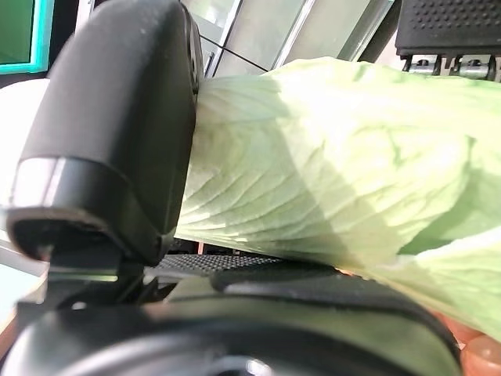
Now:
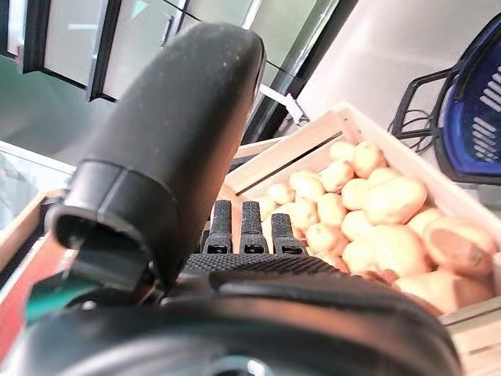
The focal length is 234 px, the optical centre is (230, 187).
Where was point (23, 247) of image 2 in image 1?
hidden
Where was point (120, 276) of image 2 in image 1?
on the gripper
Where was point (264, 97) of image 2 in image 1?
hidden
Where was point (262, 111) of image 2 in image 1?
hidden
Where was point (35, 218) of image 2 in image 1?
hidden
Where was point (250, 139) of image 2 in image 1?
hidden
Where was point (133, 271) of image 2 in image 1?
on the gripper
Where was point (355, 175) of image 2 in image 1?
hidden
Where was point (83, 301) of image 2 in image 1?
on the gripper
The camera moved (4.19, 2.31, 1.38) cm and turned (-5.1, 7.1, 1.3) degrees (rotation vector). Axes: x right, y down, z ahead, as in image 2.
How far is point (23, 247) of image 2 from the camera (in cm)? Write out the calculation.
Match in image 1: hidden, so can't triangulate
Depth ≈ 51.6 cm
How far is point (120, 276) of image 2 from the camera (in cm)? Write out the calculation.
Match in image 1: it moves with the camera, so can't triangulate
Depth ≈ 5.1 cm
